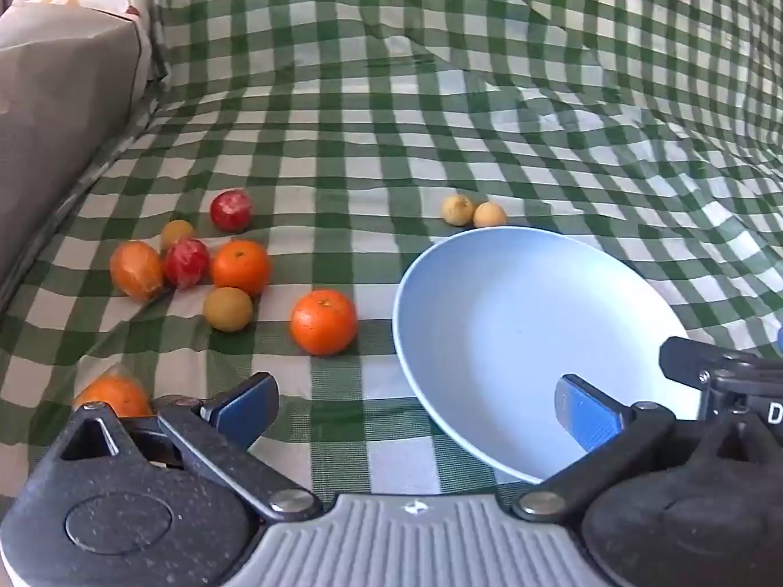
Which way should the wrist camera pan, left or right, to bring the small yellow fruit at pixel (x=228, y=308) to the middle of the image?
Left
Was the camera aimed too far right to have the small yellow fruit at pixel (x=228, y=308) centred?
Yes
